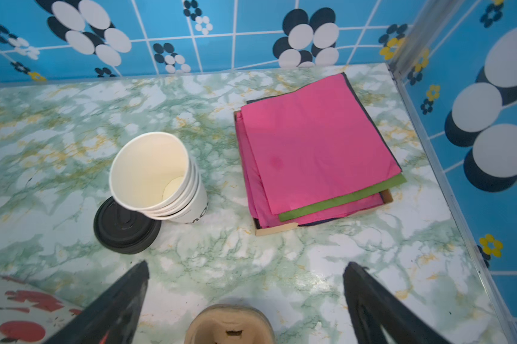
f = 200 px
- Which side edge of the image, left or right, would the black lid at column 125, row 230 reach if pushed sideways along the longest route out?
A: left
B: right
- B
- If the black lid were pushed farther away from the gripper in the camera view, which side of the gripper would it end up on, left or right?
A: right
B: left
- B
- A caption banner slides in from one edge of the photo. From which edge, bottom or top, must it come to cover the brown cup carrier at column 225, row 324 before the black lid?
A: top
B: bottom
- B
